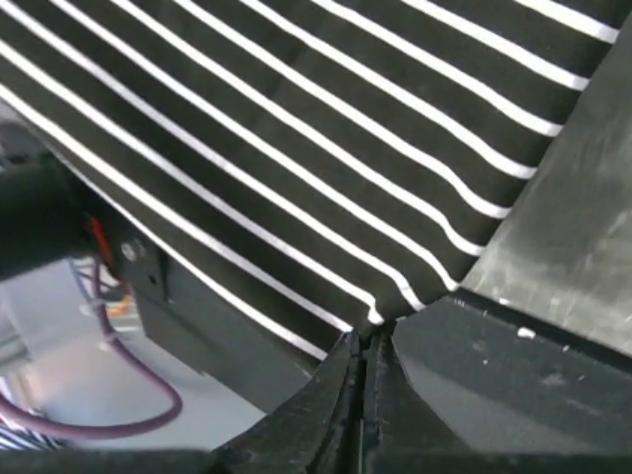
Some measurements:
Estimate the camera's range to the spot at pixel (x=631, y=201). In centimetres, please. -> 14.4 cm
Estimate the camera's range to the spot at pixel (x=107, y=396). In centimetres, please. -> 52.0 cm
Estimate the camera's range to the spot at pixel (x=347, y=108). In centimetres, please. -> 15.4 cm
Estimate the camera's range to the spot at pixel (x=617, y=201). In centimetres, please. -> 14.7 cm
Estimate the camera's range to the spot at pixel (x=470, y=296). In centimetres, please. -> 19.5 cm
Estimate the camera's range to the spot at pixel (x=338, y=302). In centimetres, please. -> 15.6 cm
